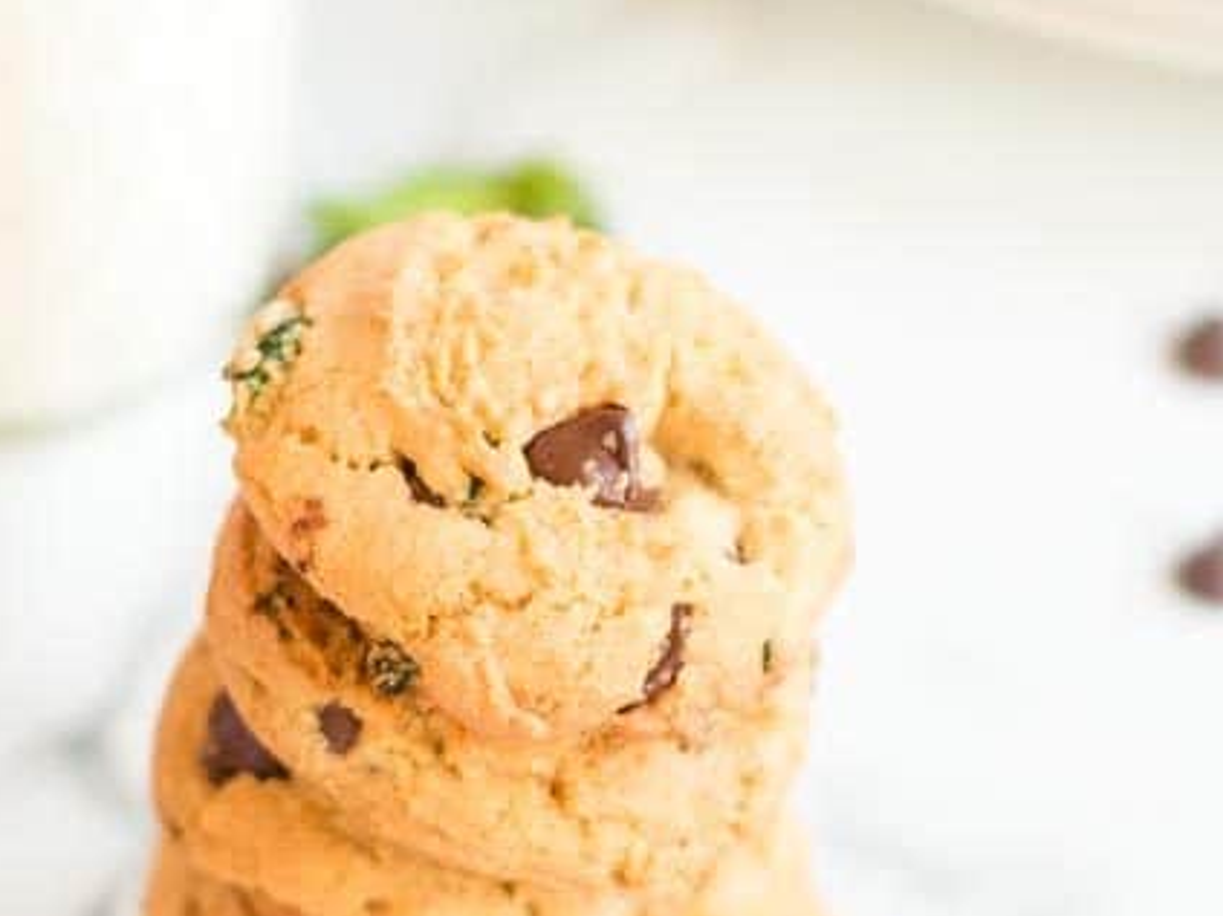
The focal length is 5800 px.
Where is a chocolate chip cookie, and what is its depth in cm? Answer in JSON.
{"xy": [542, 475], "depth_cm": 46.4}
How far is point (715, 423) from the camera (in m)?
0.471
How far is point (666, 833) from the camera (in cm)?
47.2
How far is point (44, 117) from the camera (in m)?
0.561
